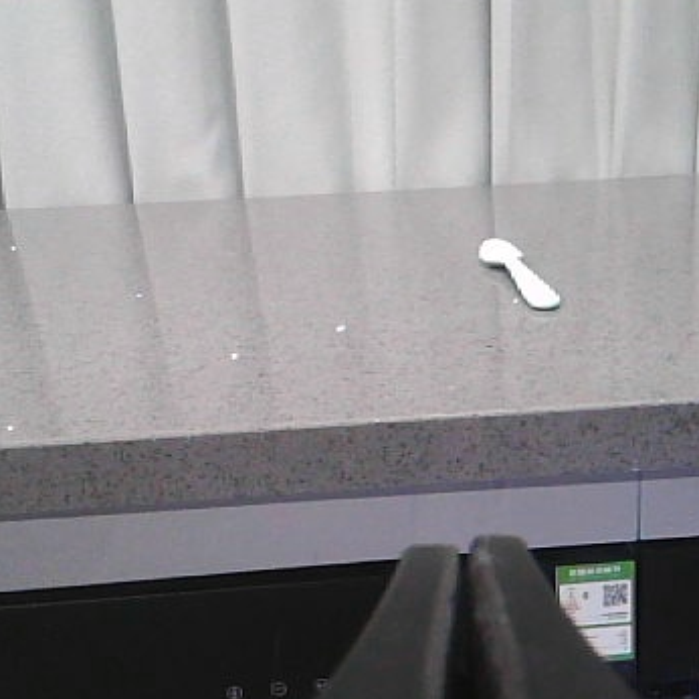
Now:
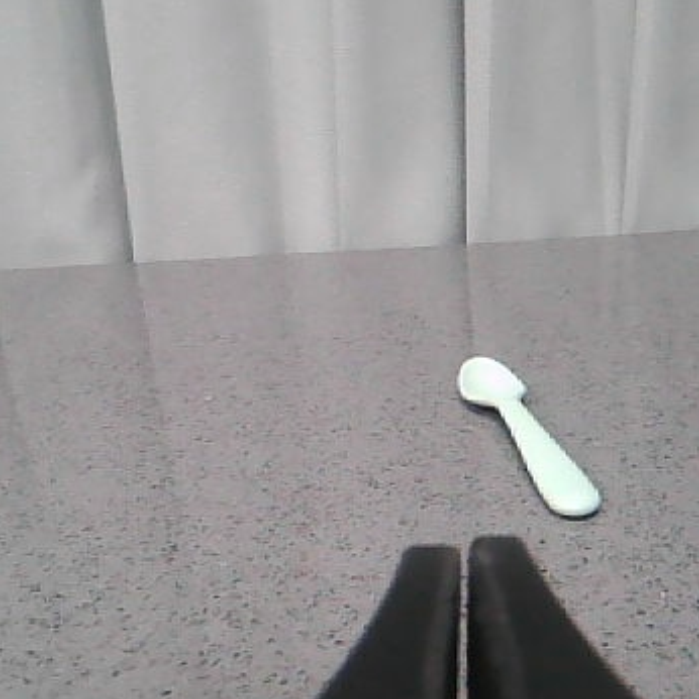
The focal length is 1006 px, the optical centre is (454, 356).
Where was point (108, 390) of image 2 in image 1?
[248, 262]
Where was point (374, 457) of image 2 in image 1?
[425, 289]
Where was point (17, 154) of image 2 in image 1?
[162, 117]
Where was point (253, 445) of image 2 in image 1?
[348, 285]
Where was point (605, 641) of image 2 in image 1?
[552, 350]
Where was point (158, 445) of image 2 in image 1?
[288, 285]
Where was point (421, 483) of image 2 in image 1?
[454, 298]
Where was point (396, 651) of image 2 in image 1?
on the gripper
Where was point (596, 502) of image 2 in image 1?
[558, 302]
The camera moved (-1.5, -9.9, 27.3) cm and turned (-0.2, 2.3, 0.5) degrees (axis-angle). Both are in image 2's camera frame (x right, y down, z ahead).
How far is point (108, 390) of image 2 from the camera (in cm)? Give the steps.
Match in image 1: (248, 262)
Lens distortion: small
With the camera's turn undone = (248, 262) rotated by (0.2, -2.3, -0.5) degrees = (205, 260)
Shift in y = 260 - 390 = -130 px
Pixels from centre = 260 - 356 = -96 px
Depth = (focal length * move down - pixels from centre * move ahead) / shift = (1006 * (-9.9) - (-96) * 27.3) / (-130) = (-9959.4 - (-2620.8)) / (-130) = -7338.6 / (-130) = 56.5 cm
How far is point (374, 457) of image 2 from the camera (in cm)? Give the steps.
Match in image 1: (425, 289)
Lens distortion: small
With the camera's turn undone = (425, 289) rotated by (0.2, -2.3, -0.5) degrees = (384, 286)
Shift in y = 286 - 457 = -171 px
Pixels from centre = 286 - 356 = -70 px
Depth = (focal length * move down - pixels from centre * move ahead) / shift = (1006 * (-9.9) - (-70) * 27.3) / (-171) = (-9959.4 - (-1911)) / (-171) = -8048.4 / (-171) = 47.1 cm
